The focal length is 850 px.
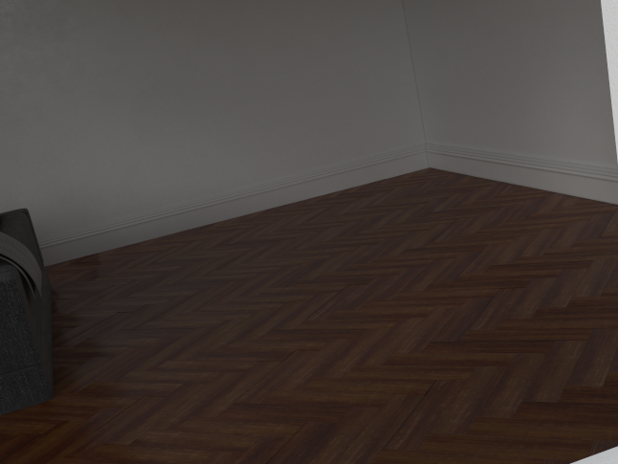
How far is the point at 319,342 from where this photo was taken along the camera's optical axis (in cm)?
419

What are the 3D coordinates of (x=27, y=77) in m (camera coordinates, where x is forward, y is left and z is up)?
(7.23, 2.37, 1.29)

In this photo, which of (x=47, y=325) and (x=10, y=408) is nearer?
(x=10, y=408)

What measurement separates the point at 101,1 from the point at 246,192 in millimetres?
2059

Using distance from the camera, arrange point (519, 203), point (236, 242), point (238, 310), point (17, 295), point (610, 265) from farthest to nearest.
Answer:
1. point (236, 242)
2. point (519, 203)
3. point (238, 310)
4. point (610, 265)
5. point (17, 295)

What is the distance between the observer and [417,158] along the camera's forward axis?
27.4 feet

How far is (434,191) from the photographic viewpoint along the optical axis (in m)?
7.19

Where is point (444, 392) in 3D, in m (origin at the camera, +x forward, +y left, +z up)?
(3.34, -0.54, -0.64)

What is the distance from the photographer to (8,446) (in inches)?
146

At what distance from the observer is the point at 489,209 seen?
6.20 meters

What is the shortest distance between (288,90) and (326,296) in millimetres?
3424

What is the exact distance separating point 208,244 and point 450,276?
2.72m

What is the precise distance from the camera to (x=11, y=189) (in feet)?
24.0

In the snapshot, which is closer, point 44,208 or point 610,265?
point 610,265

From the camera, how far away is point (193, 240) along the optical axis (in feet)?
23.8

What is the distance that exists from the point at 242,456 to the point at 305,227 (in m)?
3.83

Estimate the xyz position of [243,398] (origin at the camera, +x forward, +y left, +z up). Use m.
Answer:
(3.70, 0.29, -0.73)

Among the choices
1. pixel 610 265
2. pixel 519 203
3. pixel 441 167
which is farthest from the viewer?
pixel 441 167

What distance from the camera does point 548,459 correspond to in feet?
8.84

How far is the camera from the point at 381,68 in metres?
8.11

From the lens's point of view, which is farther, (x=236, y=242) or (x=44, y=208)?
(x=44, y=208)

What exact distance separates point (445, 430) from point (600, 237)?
93.4 inches

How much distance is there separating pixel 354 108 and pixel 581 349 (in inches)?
195
